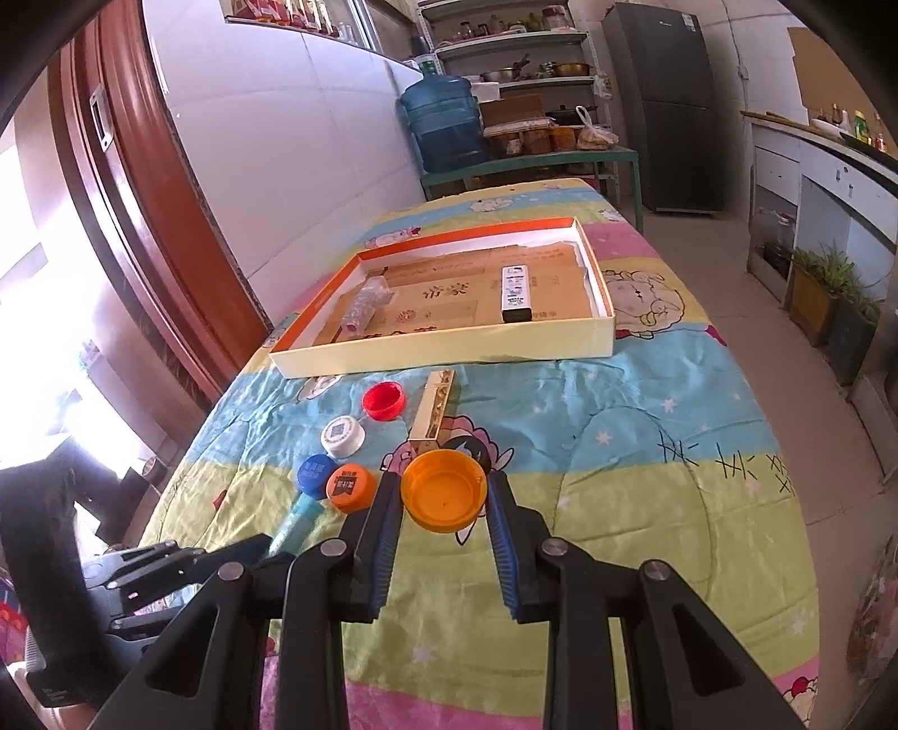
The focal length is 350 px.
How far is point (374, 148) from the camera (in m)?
0.764
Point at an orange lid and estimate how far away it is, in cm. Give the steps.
Location: (444, 485)
Edge pixels: (404, 471), (480, 509)
Apparent span = √((480 - 404)² + (509 - 471)²) = 85 px
True span ≈ 3.0 cm
Distance from the camera = focal length · true span / apparent span = 350 · 3.0 / 85 = 12.4 cm
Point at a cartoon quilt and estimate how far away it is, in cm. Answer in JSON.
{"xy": [644, 452], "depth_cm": 16.7}
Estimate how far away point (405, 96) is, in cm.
89.3
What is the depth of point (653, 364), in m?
0.208
